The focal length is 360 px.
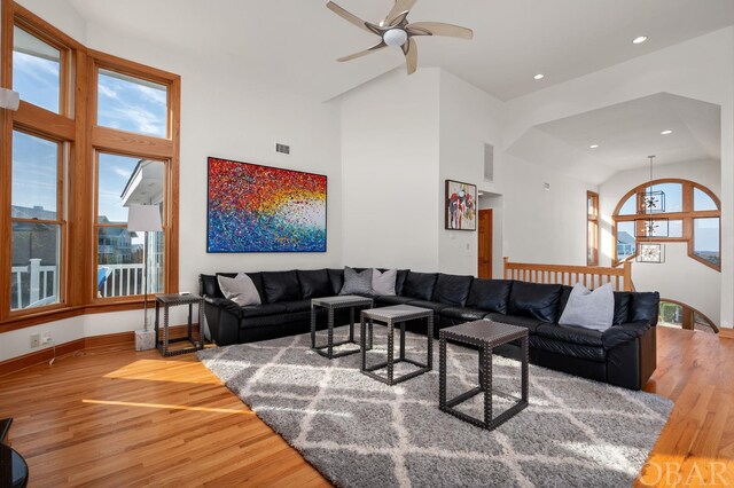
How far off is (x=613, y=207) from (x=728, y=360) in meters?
7.98

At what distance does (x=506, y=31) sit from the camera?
464cm

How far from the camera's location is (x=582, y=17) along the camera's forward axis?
437 cm

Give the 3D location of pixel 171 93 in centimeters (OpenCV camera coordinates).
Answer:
(-253, -195, 465)

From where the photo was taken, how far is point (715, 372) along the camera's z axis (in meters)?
3.37

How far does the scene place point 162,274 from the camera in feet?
15.2

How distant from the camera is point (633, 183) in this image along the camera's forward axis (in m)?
10.3

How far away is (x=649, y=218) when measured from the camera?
9.89 metres

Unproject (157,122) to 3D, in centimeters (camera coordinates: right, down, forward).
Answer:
(-266, -155, 459)

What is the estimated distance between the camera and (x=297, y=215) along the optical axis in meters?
5.82

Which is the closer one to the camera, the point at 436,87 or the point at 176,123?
the point at 176,123

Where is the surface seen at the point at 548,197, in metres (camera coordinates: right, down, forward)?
(4.21, -1.07, 8.34)

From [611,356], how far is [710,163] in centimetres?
930

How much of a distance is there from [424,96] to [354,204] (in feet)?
6.91

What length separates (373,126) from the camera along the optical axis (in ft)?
20.5

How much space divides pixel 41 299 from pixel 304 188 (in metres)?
3.52

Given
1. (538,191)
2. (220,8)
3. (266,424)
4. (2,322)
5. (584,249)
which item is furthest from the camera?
(584,249)

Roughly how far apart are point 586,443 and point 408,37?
137 inches

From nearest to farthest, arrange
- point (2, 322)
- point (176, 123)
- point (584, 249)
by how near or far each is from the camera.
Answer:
1. point (2, 322)
2. point (176, 123)
3. point (584, 249)

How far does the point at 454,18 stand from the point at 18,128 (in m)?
4.73

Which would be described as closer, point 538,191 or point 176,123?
point 176,123

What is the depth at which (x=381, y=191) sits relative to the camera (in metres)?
6.13

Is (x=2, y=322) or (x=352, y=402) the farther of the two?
(x=2, y=322)
